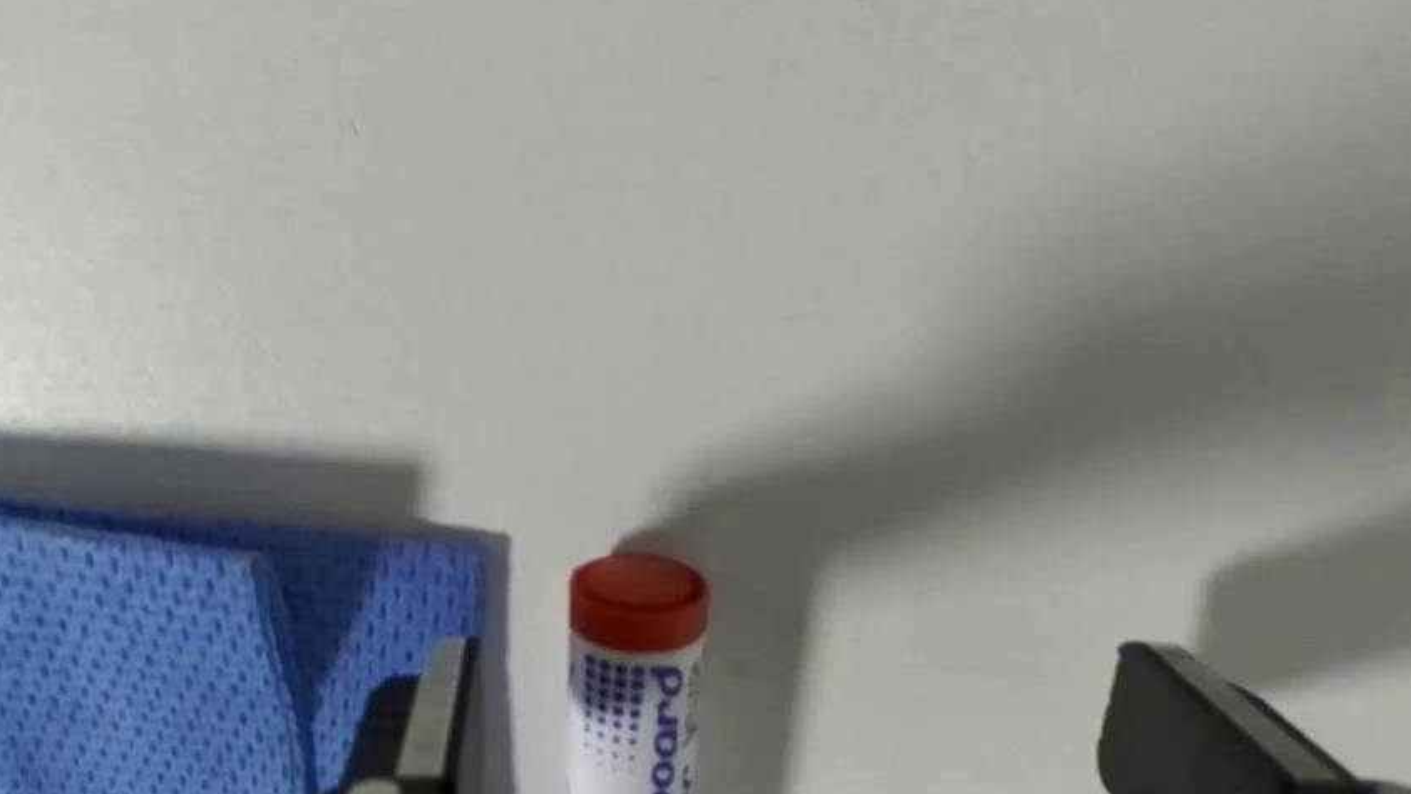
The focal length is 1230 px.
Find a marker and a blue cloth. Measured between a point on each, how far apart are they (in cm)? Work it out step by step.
Marker: pixel (635, 588), depth ≈ 17.2 cm
Blue cloth: pixel (17, 672), depth ≈ 19.4 cm
Offset in the image plane ≈ 9.8 cm
Depth offset = 19.4 - 17.2 = 2.2 cm
Total distance = sqrt(offset in the image plane^2 + depth offset^2) = sqrt(9.8^2 + 2.2^2) = 10.0 cm
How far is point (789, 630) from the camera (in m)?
0.186
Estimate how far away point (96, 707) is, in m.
0.197
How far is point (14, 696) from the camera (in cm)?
19.7
